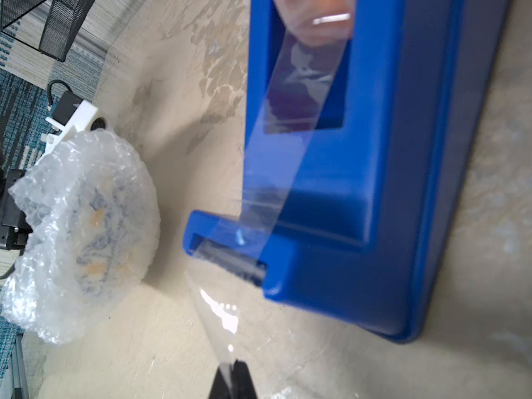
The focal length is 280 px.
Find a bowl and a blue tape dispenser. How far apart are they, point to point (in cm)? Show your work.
Bowl: pixel (104, 228), depth ≈ 18.1 cm
Blue tape dispenser: pixel (376, 189), depth ≈ 6.8 cm
Gap in the image plane ≈ 11.8 cm
Depth gap = 18.1 - 6.8 = 11.3 cm
Total distance = sqrt(gap in the image plane^2 + depth gap^2) = sqrt(11.8^2 + 11.3^2) = 16.3 cm
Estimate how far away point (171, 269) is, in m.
0.223
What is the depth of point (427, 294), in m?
0.088
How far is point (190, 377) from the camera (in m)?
0.175
